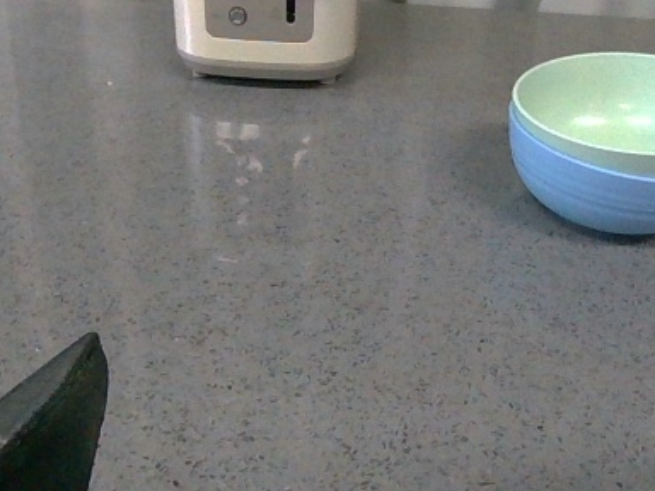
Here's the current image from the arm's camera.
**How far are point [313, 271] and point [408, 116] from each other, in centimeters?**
Approximately 21.3 cm

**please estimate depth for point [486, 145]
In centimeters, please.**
Approximately 48.6 cm

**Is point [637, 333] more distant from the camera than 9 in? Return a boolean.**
True

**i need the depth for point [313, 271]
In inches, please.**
Approximately 14.0 in

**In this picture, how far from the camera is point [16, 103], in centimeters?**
Approximately 51.4 cm

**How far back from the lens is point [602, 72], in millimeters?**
Approximately 438 mm

